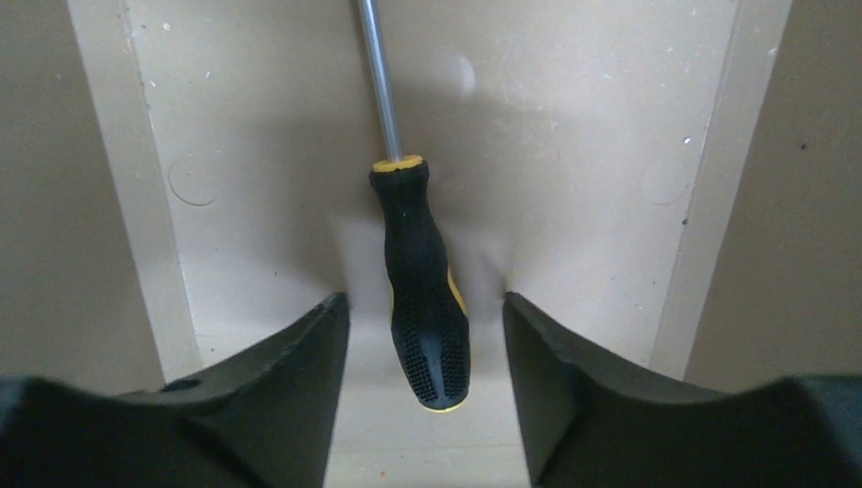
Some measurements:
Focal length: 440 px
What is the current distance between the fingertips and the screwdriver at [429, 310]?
16 millimetres.

